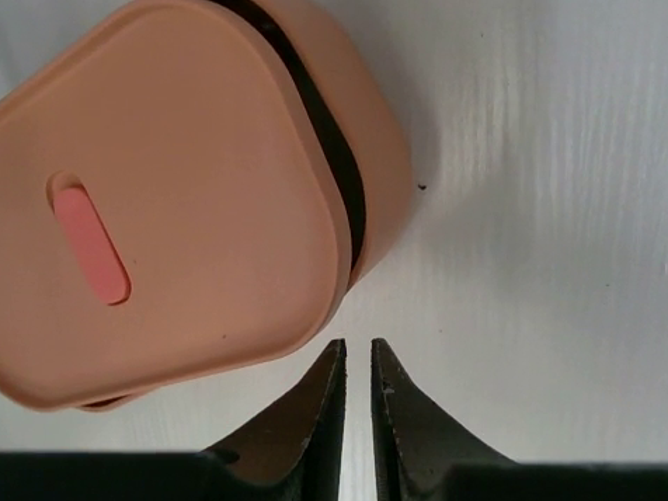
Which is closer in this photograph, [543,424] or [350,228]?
[350,228]

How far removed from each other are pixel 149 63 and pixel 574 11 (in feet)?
0.386

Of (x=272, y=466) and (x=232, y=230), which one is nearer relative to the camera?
(x=272, y=466)

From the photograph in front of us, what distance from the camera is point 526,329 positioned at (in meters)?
0.182

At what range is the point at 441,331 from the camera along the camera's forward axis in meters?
0.197

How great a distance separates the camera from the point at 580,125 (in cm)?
15.6

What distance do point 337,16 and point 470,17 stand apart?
44 millimetres

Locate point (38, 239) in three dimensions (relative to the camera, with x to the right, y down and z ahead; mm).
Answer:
(-103, -4, 198)

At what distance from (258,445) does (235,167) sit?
92 mm

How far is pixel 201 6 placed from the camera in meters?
0.142

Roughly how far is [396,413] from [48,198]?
0.151m

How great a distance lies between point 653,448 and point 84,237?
20.3 cm

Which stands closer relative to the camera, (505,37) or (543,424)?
(505,37)

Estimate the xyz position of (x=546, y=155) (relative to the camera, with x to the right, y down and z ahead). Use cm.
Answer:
(6.4, -2.9, 16.3)

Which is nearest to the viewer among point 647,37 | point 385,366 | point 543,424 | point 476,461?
point 476,461

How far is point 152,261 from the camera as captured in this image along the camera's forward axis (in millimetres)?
178

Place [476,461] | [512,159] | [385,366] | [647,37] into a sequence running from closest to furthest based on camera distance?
[476,461], [385,366], [647,37], [512,159]

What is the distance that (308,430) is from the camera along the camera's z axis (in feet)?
0.279

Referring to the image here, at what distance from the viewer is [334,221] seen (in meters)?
0.144

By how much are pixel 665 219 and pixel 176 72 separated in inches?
5.66

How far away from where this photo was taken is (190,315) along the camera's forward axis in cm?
17.8

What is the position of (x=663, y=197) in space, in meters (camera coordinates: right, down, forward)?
(0.094, -0.015, 0.152)

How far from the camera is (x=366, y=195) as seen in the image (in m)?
0.148
